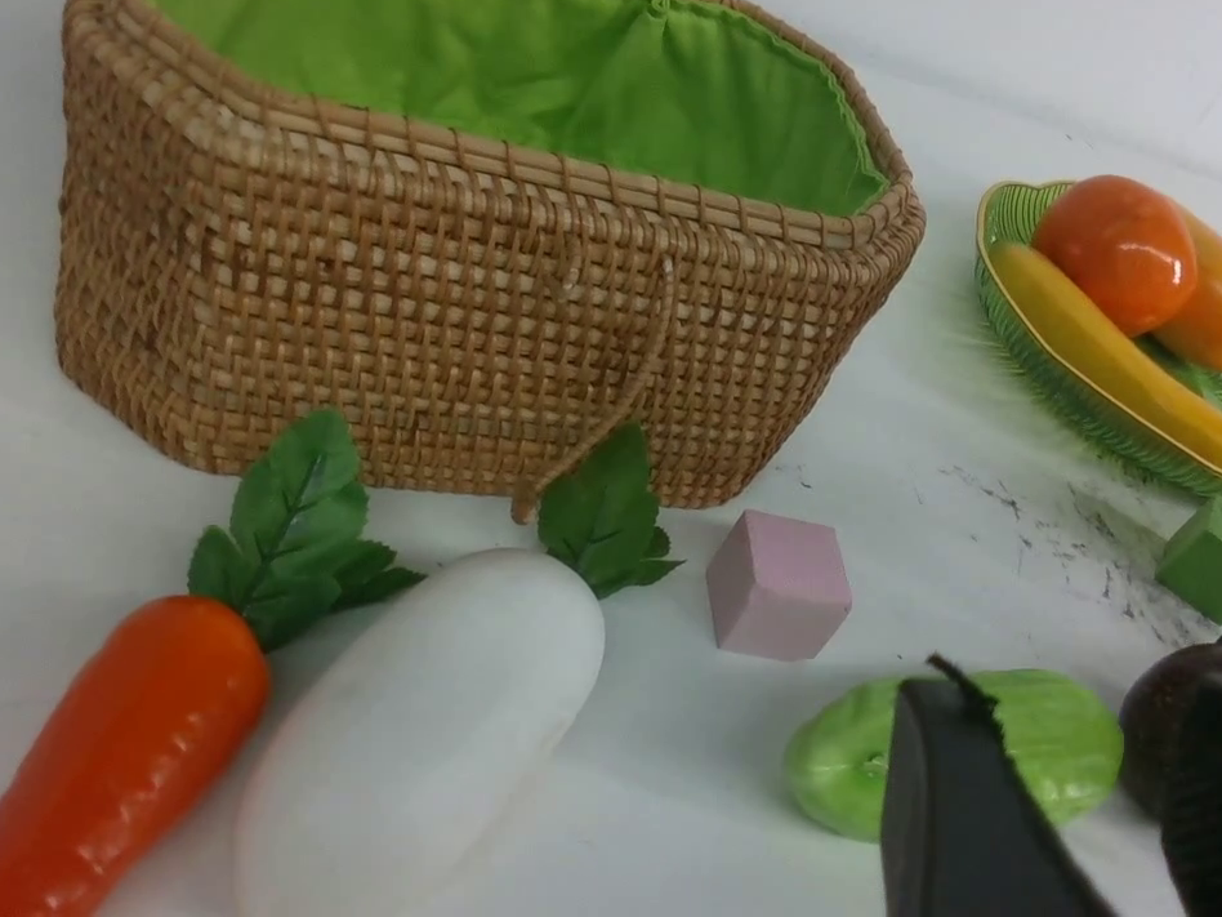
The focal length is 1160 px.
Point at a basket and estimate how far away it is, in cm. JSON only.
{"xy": [387, 267], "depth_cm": 31.5}
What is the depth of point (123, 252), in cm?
32.5
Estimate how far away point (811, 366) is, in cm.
38.5
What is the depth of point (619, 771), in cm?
34.2
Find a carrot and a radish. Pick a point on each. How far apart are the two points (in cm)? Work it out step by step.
Carrot: at (146, 731), depth ≈ 26.0 cm
Radish: at (432, 719), depth ≈ 27.7 cm
Difference in the image plane ≈ 6.1 cm
Depth difference = 27.7 - 26.0 = 1.7 cm
Distance = sqrt(difference in the image plane^2 + depth difference^2) = sqrt(6.1^2 + 1.7^2) = 6.3 cm
